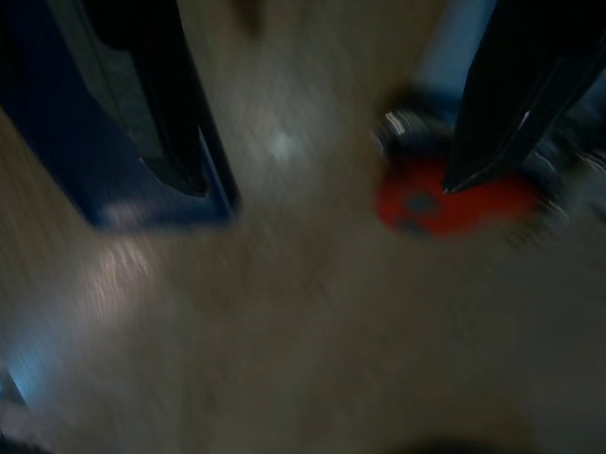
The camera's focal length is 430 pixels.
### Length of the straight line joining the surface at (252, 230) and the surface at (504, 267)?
4.4 inches

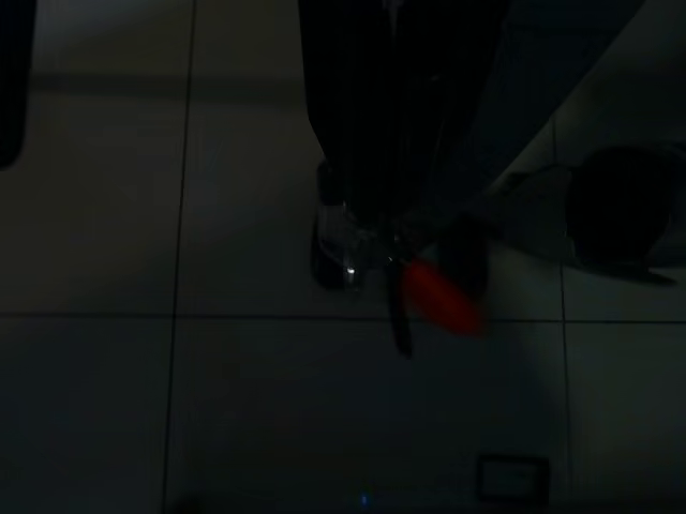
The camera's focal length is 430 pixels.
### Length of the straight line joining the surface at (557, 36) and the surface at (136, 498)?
27.2 inches

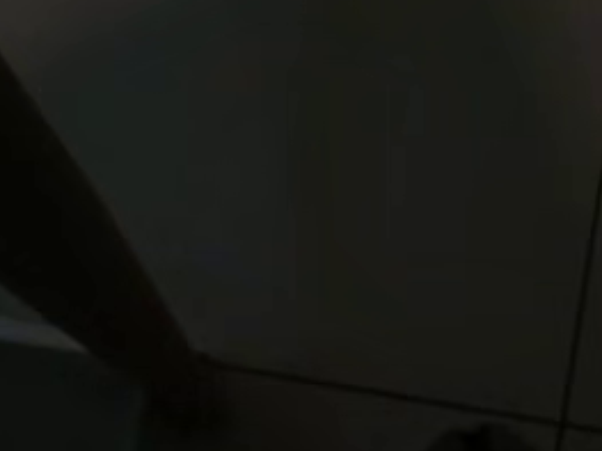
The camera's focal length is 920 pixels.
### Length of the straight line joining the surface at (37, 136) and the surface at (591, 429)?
18.5 inches

